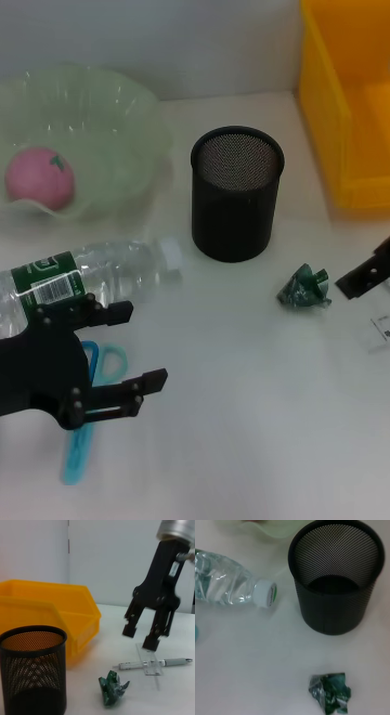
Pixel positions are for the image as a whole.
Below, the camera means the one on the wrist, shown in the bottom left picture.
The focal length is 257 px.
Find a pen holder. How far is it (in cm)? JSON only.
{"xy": [33, 668], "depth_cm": 28.8}
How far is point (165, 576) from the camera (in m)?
0.348
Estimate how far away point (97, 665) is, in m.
0.461
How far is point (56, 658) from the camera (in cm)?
30.0
